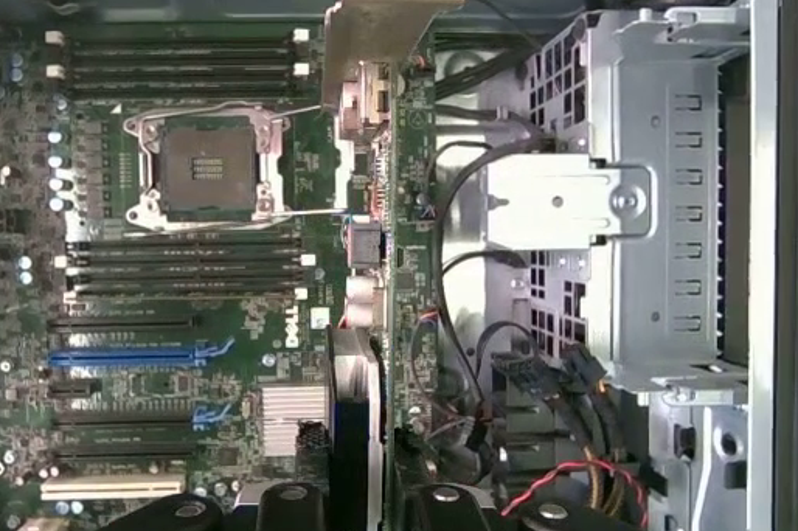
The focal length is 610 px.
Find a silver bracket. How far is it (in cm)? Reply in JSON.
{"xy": [555, 201], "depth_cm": 30.9}
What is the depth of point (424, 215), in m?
0.373
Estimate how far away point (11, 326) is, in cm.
38.1
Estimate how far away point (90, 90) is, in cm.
37.6
